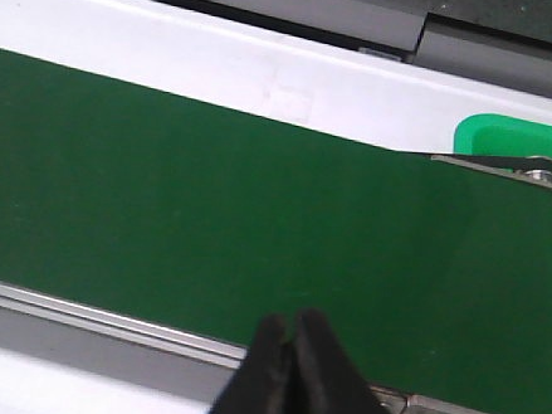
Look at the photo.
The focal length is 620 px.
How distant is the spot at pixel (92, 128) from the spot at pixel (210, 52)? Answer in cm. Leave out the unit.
19.1
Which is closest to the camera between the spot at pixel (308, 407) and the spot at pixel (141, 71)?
spot at pixel (308, 407)
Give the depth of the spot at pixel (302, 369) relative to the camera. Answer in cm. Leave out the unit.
9.1
